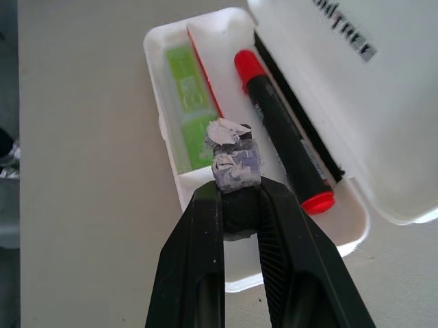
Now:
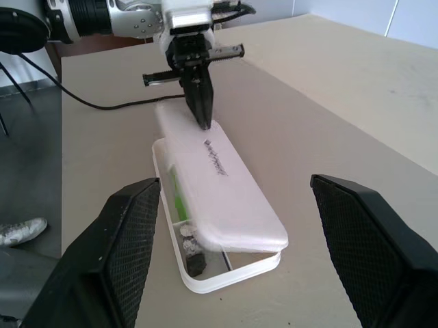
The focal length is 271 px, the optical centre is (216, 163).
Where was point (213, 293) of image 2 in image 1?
[249, 288]
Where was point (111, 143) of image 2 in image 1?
[86, 38]
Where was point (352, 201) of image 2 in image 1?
on the gripper
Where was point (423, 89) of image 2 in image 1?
out of view
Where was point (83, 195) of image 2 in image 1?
[49, 124]
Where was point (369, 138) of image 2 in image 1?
out of view
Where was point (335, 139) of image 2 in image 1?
out of view
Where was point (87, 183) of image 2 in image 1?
[55, 104]
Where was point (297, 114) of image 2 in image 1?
out of view
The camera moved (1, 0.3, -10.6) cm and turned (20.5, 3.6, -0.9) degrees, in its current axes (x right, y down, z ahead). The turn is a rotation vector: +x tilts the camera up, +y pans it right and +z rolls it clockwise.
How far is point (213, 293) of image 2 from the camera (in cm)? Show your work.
Match in image 1: (249, 288)
Lens distortion: small
Corrected for the turn = (249, 288) rotated by (-20.5, -3.6, 0.9) degrees = (235, 436)
Shift in y = 436 - 293 = 143 px
Pixels from centre = 436 - 163 = 273 px
Depth = (focal length × move down - pixels from centre × move ahead) / shift = (271 × 0.3 - 273 × (-10.6)) / 143 = (81.3 - (-2893.8)) / 143 = 2975.1 / 143 = 20.8 cm
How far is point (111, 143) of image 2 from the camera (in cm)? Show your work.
Match in image 1: (86, 38)
Lens distortion: small
Corrected for the turn = (86, 38) rotated by (-20.5, -3.6, 0.9) degrees = (79, 139)
Shift in x = 79 - 111 = -32 px
Pixels from centre = 79 - 216 = -137 px
Depth = (focal length × move right - pixels from centre × move ahead) / shift = (271 × 1 - (-137) × (-10.6)) / (-32) = (271 - 1452.2) / (-32) = -1181.2 / (-32) = 36.9 cm
